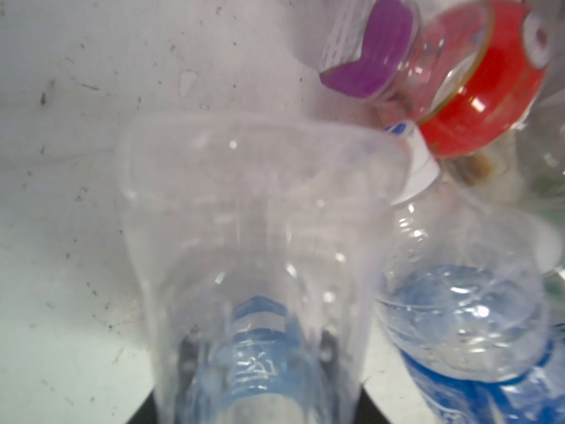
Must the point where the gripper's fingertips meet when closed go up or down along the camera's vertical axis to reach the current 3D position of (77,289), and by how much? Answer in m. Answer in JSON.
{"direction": "up", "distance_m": 0.019}

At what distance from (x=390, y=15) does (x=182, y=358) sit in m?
0.137

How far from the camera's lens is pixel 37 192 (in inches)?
3.26

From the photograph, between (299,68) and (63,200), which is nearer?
(63,200)

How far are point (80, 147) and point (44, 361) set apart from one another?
0.085 meters

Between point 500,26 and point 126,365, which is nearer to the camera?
point 500,26

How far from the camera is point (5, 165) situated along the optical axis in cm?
7.8

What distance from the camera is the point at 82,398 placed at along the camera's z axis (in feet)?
0.324

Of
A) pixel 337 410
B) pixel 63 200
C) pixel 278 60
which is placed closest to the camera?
pixel 337 410

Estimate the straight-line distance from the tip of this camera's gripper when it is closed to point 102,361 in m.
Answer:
0.072

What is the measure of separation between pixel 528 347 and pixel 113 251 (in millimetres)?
169

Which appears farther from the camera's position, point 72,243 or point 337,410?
point 72,243

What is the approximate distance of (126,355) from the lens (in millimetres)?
103

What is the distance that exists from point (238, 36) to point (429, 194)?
9.8cm

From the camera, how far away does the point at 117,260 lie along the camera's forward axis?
9.6 centimetres

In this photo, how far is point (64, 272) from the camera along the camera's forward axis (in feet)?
0.295

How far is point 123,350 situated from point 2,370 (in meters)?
0.044

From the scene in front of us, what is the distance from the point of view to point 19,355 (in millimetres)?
88

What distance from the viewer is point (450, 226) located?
99mm

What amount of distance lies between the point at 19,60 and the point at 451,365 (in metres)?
0.197

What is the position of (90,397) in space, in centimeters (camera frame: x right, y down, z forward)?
(-8.6, 7.8, 10.0)

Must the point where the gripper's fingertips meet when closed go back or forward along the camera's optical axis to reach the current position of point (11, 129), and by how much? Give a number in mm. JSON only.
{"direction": "back", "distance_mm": 17}

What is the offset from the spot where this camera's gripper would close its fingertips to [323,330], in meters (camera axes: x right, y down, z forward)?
(0.032, 0.012, 0.041)

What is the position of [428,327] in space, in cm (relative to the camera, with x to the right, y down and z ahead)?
(5.6, 4.2, 9.9)

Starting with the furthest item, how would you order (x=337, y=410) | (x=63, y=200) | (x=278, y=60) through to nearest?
(x=278, y=60) → (x=63, y=200) → (x=337, y=410)

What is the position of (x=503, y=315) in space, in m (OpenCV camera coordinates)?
(0.085, 0.038, 0.102)

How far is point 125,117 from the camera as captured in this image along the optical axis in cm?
9.0
